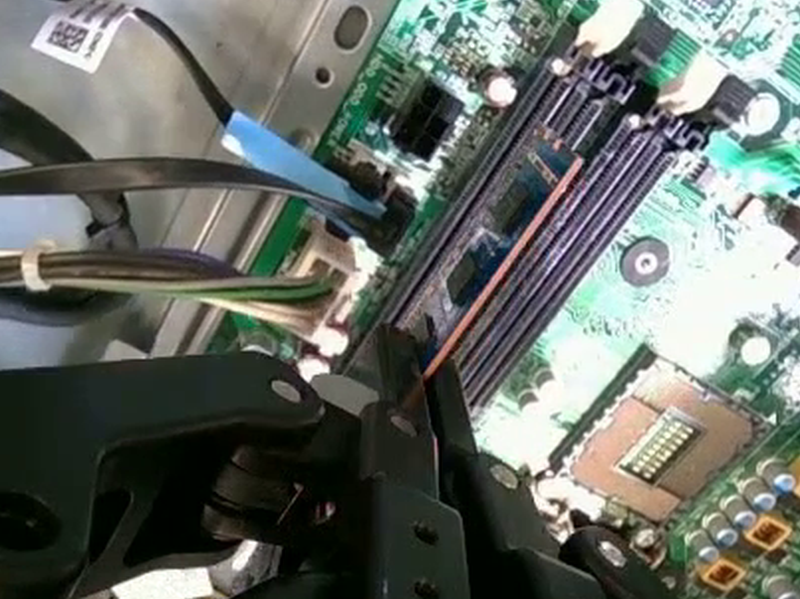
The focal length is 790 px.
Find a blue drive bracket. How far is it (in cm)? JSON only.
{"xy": [245, 139], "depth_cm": 15.5}
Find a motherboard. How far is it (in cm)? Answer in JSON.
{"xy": [685, 173], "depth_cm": 17.7}
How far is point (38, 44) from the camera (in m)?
0.152
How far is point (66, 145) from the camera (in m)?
0.155
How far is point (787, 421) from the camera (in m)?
0.213
